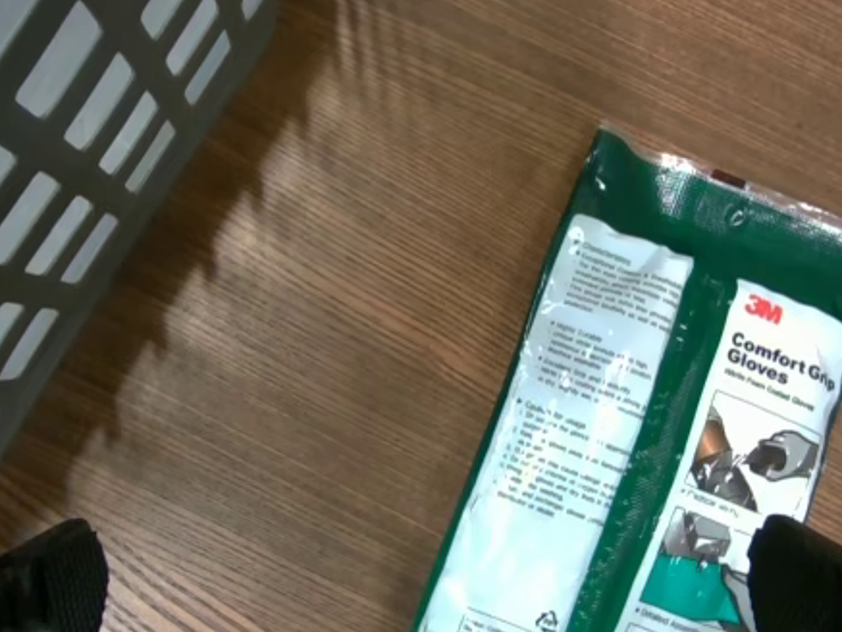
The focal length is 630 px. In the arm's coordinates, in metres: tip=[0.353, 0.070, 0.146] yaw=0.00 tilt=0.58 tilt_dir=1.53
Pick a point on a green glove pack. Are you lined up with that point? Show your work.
Green glove pack: pixel (684, 363)
Going straight down, the gripper lands at: (416, 464)
Gap right in the image ≈ 0.104 m
Gap up in the image ≈ 0.041 m
Image right, in the arm's axes = (cos(yaw), sin(yaw)) = (cos(0.00), sin(0.00)) = (1.000, 0.000)
Image up, in the arm's axes = (-sin(yaw), cos(yaw)) = (0.000, 1.000)
Move = gap right * image right + gap up * image up = 0.104 * (1.000, 0.000) + 0.041 * (0.000, 1.000) = (0.104, 0.041) m
Target = tip + move = (0.353, 0.070) + (0.104, 0.041) = (0.457, 0.111) m
Distance to move = sqrt(0.104^2 + 0.041^2) = 0.112 m
Lined up (within 0.02 m)? 0.112 >= 0.02, so no
